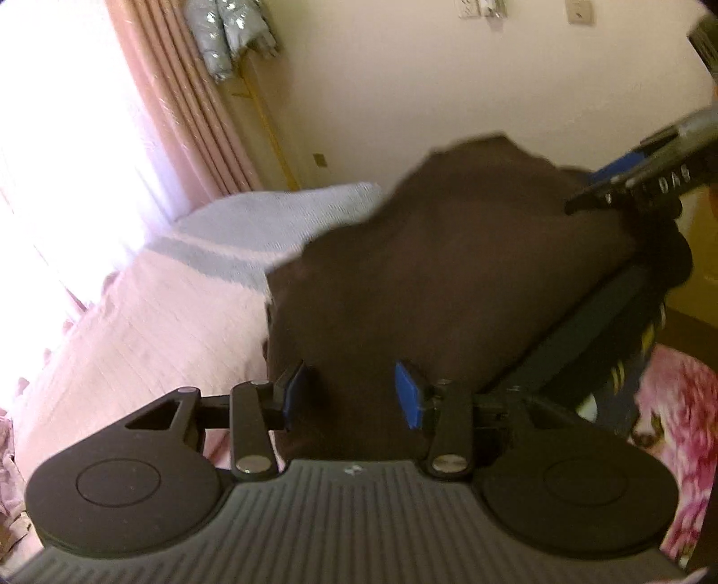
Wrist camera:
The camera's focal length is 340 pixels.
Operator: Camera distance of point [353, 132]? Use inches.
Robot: Around 80.9 inches
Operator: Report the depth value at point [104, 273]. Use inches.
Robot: Around 55.6 inches
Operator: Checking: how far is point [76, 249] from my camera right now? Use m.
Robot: Around 1.258 metres
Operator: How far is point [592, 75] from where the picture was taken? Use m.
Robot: Around 0.873 metres
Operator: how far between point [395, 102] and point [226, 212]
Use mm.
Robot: Around 1215 millimetres
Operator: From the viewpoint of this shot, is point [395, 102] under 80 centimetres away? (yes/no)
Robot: No
